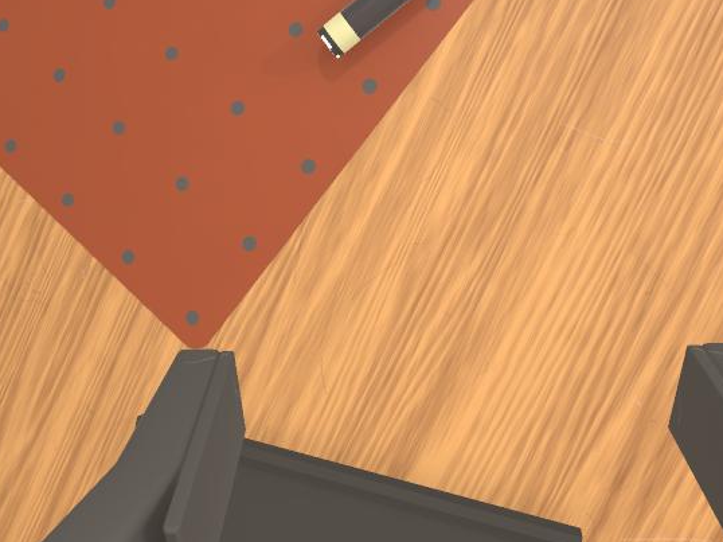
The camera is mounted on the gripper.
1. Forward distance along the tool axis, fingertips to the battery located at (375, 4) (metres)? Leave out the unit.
0.280
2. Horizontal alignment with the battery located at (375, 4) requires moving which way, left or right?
left
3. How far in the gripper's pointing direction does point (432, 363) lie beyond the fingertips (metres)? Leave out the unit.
0.199
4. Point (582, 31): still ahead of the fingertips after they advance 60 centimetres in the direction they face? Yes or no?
No.
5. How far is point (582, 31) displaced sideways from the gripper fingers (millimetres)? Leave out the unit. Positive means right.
+92
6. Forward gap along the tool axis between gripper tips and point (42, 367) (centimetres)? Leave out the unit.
23.8
